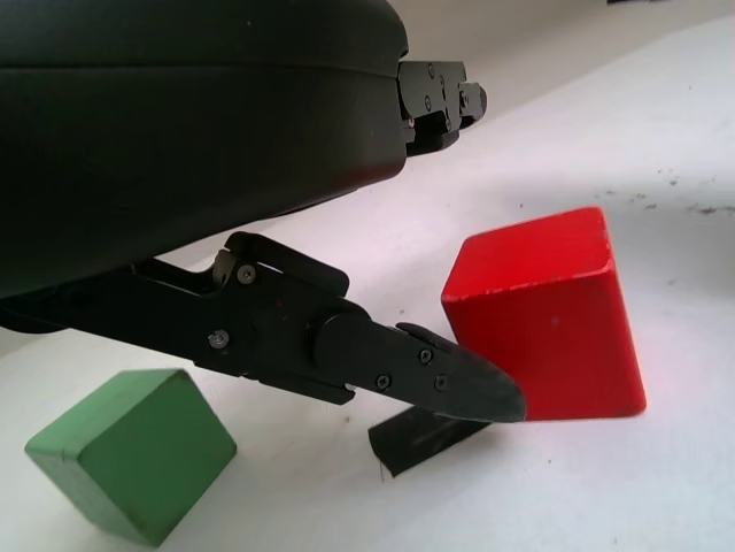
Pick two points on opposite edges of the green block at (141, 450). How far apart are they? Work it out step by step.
Real size ≈ 5.5 cm
Endpoints: (89, 395), (192, 505)
Apparent size = √((192 − 89)² + (505 − 395)²) = 151 px
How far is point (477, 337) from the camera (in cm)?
12.7
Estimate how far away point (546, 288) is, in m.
0.113
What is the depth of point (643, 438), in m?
0.117
